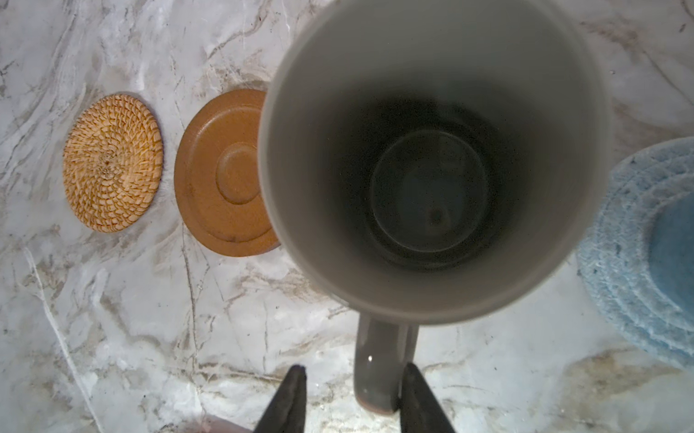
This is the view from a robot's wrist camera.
<question>Please tell me the depth of the spot at pixel x=72, y=338 as seen from the camera. No need to be exact. Reply in plain English.</question>
<answer>Estimated at 0.27 meters.</answer>
<question>Estimate depth: the spot at pixel x=387, y=313. No need to be exact. Reply in plain English.</question>
<answer>Maybe 0.07 meters.</answer>
<question>I want the depth gap: how far behind the spot at pixel x=294, y=384 is the spot at pixel x=603, y=20? No need to be exact. Reply in plain English.</question>
<answer>Approximately 0.08 meters.</answer>
<question>I'm wondering how far the spot at pixel x=631, y=108 is from the spot at pixel x=583, y=364. No need to be exact. Reply in plain English.</question>
<answer>Roughly 0.13 meters in a straight line.</answer>
<question>The spot at pixel x=583, y=364 — depth? No need to be exact. Reply in plain English.</question>
<answer>I'd say 0.16 meters.</answer>
<question>The spot at pixel x=283, y=143 vs the spot at pixel x=631, y=108: is the first one farther from the camera? Reply YES or NO.</question>
<answer>NO.</answer>
<question>Could you tell me how far apart the spot at pixel x=387, y=313 and the spot at pixel x=72, y=338 really are? No need to be exact. Reply in plain English.</question>
<answer>About 0.32 meters.</answer>
